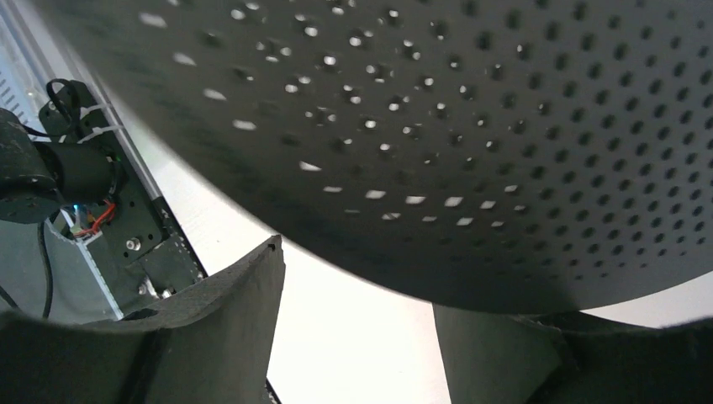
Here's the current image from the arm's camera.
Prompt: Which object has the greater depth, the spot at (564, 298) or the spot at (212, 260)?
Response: The spot at (212, 260), I'd say.

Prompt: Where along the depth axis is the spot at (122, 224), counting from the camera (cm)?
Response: Roughly 38.7cm.

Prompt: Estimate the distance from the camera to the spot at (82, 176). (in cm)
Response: It's roughly 34.2cm from the lens.

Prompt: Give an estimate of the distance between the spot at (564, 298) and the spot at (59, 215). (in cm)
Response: Straight line: 51.8cm.

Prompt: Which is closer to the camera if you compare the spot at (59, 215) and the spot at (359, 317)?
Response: That would be the spot at (359, 317).

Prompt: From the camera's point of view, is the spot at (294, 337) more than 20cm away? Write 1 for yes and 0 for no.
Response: 1

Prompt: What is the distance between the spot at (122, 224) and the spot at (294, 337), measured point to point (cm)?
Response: Roughly 22.2cm in a straight line.

